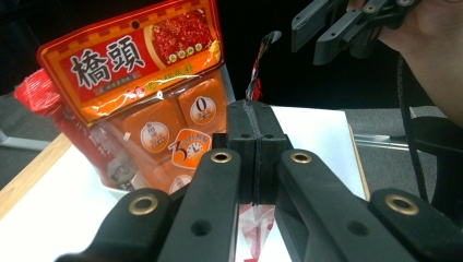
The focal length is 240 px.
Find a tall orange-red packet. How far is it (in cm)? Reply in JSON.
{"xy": [118, 61], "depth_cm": 23.7}
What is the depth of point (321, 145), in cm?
40.2
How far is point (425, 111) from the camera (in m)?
1.435
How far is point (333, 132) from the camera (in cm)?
42.3
